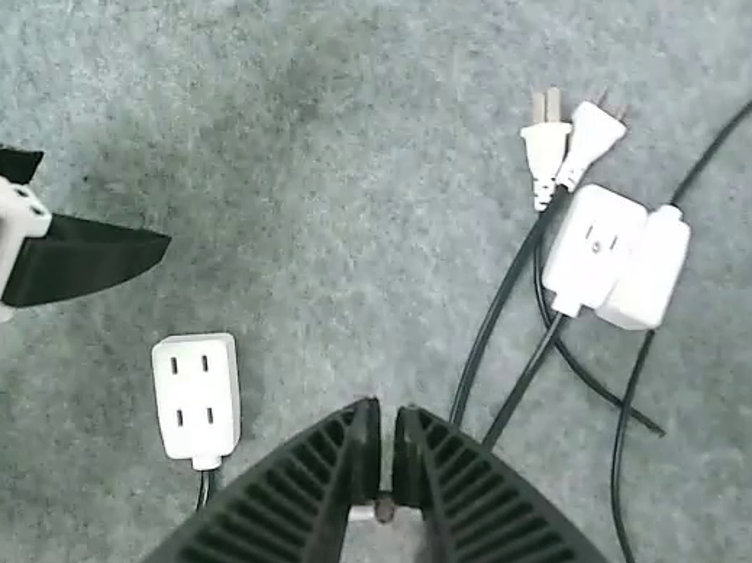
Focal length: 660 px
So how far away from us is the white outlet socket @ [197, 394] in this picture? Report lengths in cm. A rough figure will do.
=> 28 cm
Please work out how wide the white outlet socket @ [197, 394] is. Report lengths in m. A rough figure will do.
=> 0.03 m
